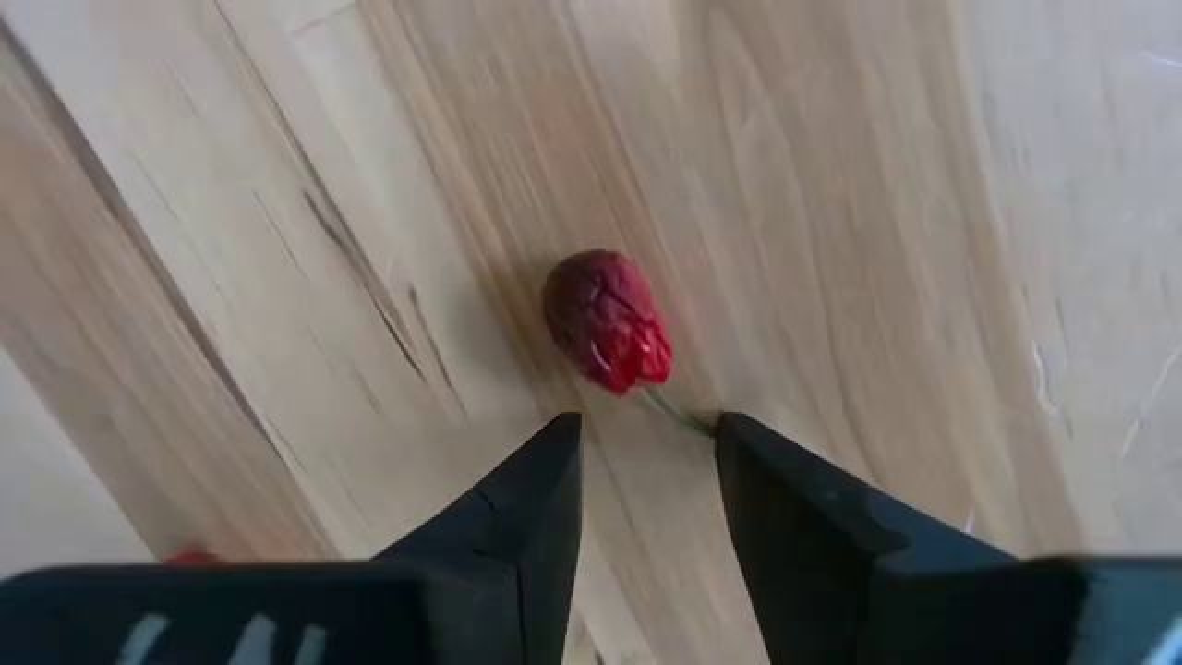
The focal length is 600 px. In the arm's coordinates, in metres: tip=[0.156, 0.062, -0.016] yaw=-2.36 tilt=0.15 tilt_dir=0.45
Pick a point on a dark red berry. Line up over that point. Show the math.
Dark red berry: at (606, 322)
Spot straight below the gripper: (658, 437)
Offset right in the picture: about -0.009 m
Offset up in the picture: about 0.024 m
Picture right, in the arm's axes = (cos(yaw), sin(yaw)) = (cos(-2.36), sin(-2.36)) = (-0.710, -0.704)
Picture up, in the arm's axes = (-sin(yaw), cos(yaw)) = (0.704, -0.710)
Move = offset right * picture right + offset up * picture up = -0.009 * (-0.710, -0.704) + 0.024 * (0.704, -0.710) = (0.023, -0.011) m
New position = tip + move = (0.156, 0.062) + (0.023, -0.011) = (0.179, 0.051) m
Length of the move = sqrt(0.023^2 + (-0.011)^2) = 0.025 m
Lined up before the move (within 0.02 m)? 0.025 >= 0.02, so no
